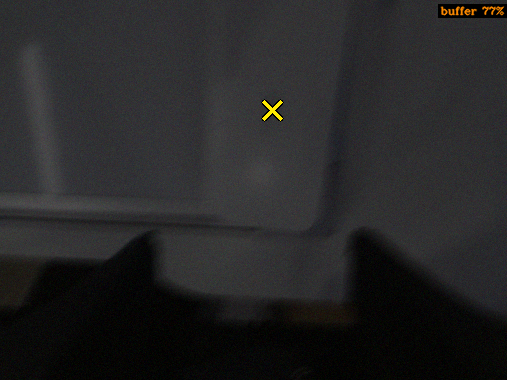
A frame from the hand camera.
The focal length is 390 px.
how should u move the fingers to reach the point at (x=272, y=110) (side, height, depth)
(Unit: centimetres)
Right 1.2 cm; up 2.6 cm; forward 7.8 cm
